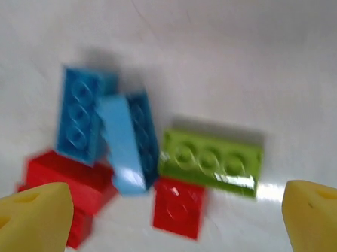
1. How far left/right must the TCP travel to sit in line with the lime brick near (212, 161) in cm?
2.4 to the right
